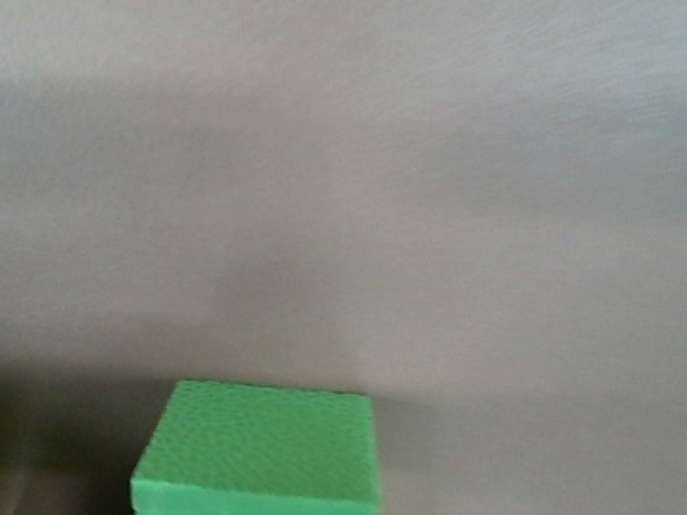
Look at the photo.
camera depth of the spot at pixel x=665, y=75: 19 centimeters.
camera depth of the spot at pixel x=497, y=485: 22 centimeters.
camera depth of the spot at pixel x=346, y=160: 19 centimeters.
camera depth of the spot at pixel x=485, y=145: 19 centimeters.
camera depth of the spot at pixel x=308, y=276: 20 centimeters.
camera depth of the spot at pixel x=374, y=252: 20 centimeters.
